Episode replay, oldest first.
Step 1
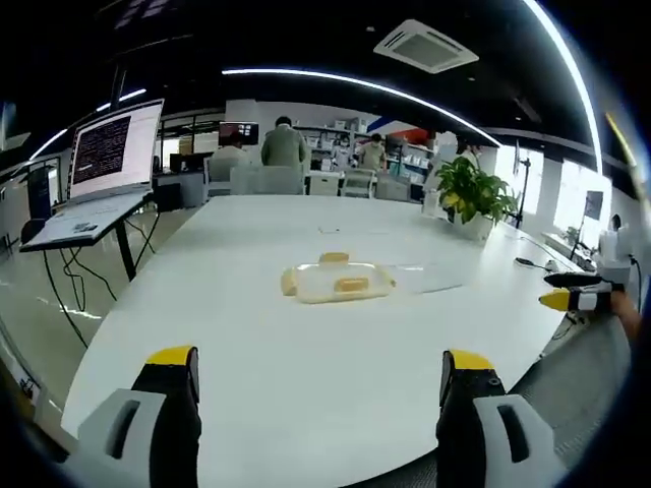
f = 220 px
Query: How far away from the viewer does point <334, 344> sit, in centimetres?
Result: 25.6cm
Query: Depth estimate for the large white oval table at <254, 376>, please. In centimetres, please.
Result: 19.7cm
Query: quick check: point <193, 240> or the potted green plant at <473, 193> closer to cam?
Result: point <193, 240>
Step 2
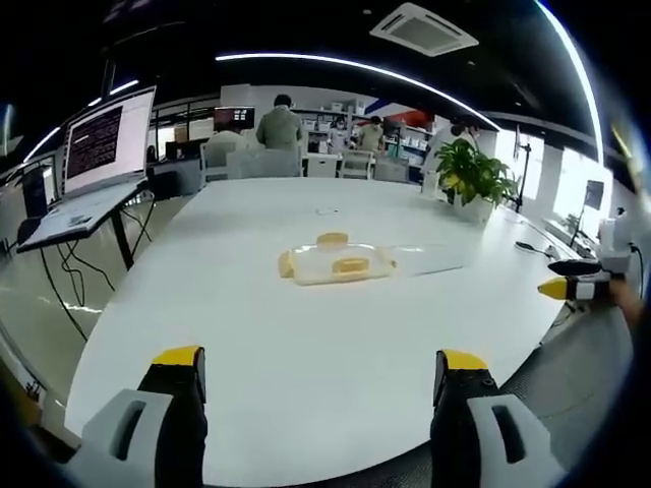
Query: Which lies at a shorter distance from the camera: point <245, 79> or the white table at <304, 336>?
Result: the white table at <304, 336>
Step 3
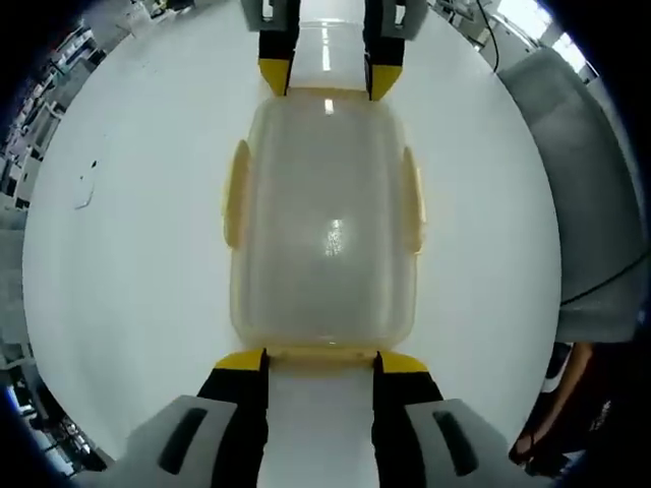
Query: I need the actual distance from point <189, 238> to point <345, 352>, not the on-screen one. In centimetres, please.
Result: 12.7cm
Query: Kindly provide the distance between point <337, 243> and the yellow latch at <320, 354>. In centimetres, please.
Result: 6.8cm
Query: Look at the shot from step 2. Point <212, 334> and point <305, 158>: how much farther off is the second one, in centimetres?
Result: 268.6cm
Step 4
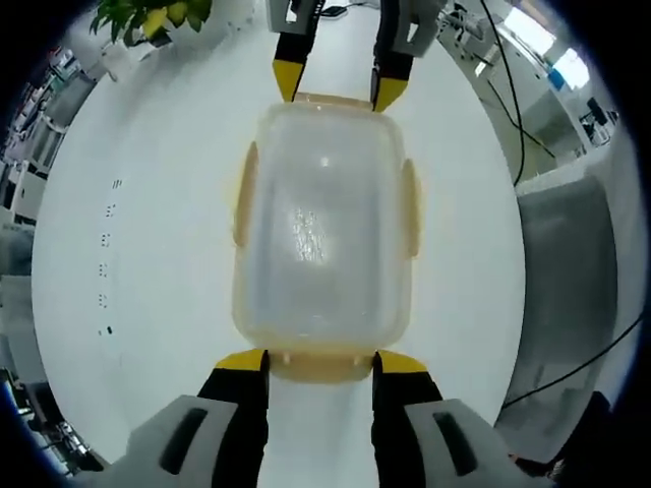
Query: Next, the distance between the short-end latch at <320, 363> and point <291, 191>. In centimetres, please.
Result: 13.9cm
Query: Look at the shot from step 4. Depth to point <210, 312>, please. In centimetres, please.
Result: 18.5cm
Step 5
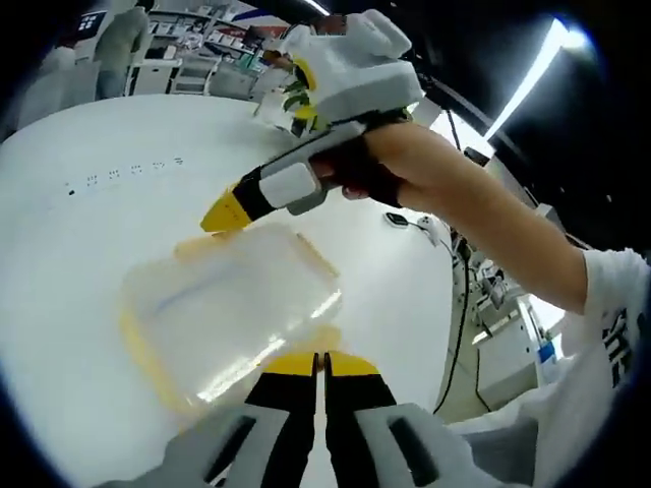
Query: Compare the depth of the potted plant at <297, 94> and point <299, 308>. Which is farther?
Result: the potted plant at <297, 94>
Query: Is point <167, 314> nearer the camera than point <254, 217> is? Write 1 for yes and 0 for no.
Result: 0
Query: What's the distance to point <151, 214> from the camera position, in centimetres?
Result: 21.2cm
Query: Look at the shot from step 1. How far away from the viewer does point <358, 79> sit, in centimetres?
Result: 338.5cm
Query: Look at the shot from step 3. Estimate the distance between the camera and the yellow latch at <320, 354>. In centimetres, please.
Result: 12.1cm
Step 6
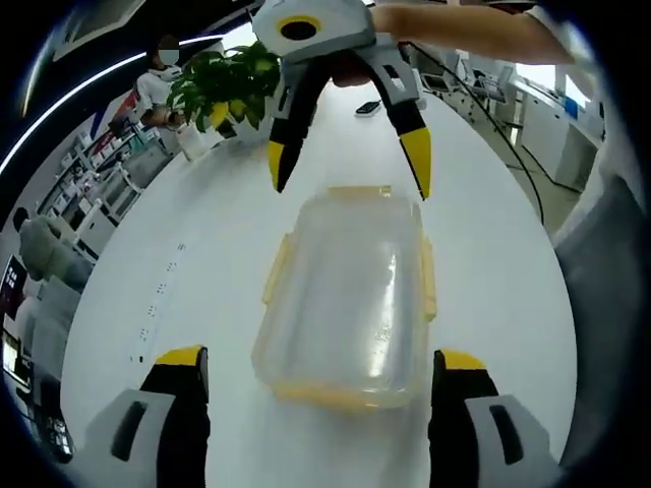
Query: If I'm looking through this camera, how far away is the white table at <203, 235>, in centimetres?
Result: 33.4cm
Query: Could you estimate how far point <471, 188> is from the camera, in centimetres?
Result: 26.1cm
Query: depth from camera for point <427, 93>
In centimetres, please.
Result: 60.0cm
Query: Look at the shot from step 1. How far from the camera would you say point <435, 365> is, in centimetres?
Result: 21.9cm
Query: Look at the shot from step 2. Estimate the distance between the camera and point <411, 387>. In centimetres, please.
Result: 18.1cm
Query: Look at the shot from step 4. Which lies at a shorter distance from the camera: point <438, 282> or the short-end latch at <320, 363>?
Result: the short-end latch at <320, 363>
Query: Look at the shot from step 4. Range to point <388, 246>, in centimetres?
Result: 18.1cm
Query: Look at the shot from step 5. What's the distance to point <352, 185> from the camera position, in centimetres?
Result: 15.0cm
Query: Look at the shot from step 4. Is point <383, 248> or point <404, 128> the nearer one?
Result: point <383, 248>
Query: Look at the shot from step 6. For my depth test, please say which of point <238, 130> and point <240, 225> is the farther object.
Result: point <238, 130>
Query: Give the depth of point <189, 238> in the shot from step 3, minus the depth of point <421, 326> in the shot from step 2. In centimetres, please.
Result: -13.1cm
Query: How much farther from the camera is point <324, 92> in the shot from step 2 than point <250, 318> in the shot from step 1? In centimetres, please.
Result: 449.0cm
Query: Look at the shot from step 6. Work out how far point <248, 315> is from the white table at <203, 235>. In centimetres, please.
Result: 19.3cm
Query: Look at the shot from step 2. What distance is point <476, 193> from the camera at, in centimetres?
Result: 65.7cm
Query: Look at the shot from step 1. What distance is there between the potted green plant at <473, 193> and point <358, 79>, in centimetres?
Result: 435.6cm
